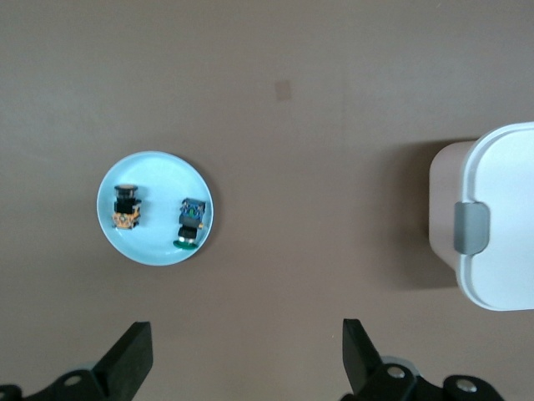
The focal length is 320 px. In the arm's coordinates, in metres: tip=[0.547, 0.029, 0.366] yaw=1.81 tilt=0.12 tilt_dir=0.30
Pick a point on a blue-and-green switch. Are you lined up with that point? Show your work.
Blue-and-green switch: at (191, 221)
Going straight down, the gripper lands at: (261, 196)
Error right in the image ≈ -0.109 m
Error up in the image ≈ -0.032 m
Image right, in the arm's axes = (cos(yaw), sin(yaw)) = (cos(1.81), sin(1.81)) = (-0.237, 0.972)
Image up, in the arm's axes = (-sin(yaw), cos(yaw)) = (-0.972, -0.237)
Move = error right × image right + error up × image up = -0.109 × (-0.237, 0.972) + (-0.032) × (-0.972, -0.237) = (0.057, -0.098) m
Target = tip + move = (0.547, 0.029) + (0.057, -0.098) = (0.604, -0.069) m
Distance to move = √(0.057² + (-0.098)²) = 0.113 m
Lined up (within 0.02 m)? 0.113 ≥ 0.02, so no
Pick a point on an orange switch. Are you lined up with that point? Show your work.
Orange switch: at (126, 208)
Going straight down, the gripper lands at: (261, 196)
Error right in the image ≈ -0.208 m
Error up in the image ≈ -0.008 m
Image right, in the arm's axes = (cos(yaw), sin(yaw)) = (cos(1.81), sin(1.81)) = (-0.237, 0.972)
Image up, in the arm's axes = (-sin(yaw), cos(yaw)) = (-0.972, -0.237)
Move = error right × image right + error up × image up = -0.208 × (-0.237, 0.972) + (-0.008) × (-0.972, -0.237) = (0.057, -0.200) m
Target = tip + move = (0.547, 0.029) + (0.057, -0.200) = (0.604, -0.171) m
Distance to move = √(0.057² + (-0.200)²) = 0.208 m
Lined up (within 0.02 m)? 0.208 ≥ 0.02, so no
